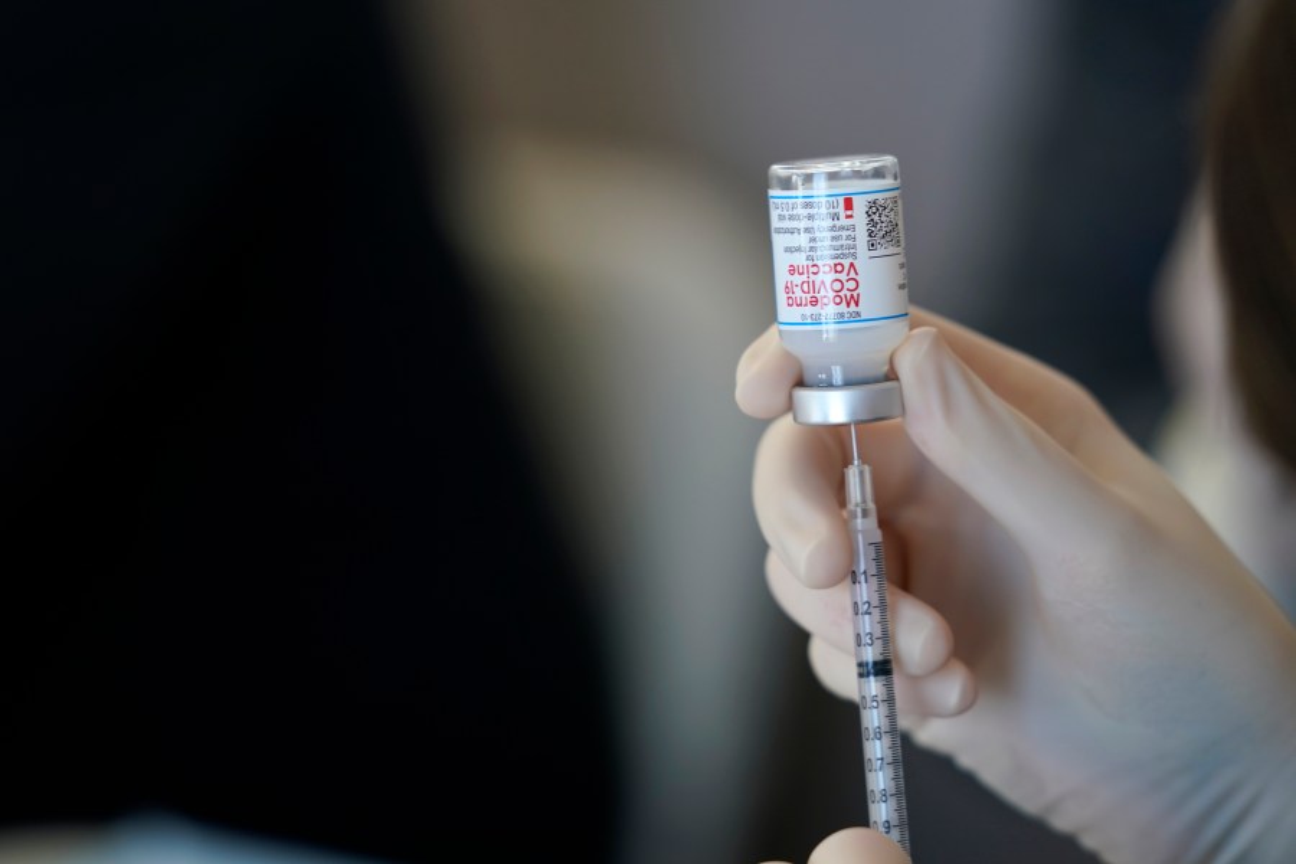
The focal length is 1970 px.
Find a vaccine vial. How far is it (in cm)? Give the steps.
Pixel: (838, 264)
Edge pixels: (833, 157), (847, 385)
Size in pixels = √((847 − 833)² + (385 − 157)²) = 228 px
Physical size ≈ 3.9 cm
Distance = focal length × physical size / size in pixels = 1970 × 3.9 / 228 = 33.7 cm
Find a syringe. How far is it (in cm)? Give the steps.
Pixel: (874, 657)
Edge pixels: (854, 424), (906, 853)
Size in pixels = √((906 − 854)² + (853 − 424)²) = 432 px
Physical size ≈ 8.0 cm
Distance = focal length × physical size / size in pixels = 1970 × 8.0 / 432 = 36.5 cm
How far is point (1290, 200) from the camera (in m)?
0.461
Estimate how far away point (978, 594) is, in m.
0.413
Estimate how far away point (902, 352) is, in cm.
35.0
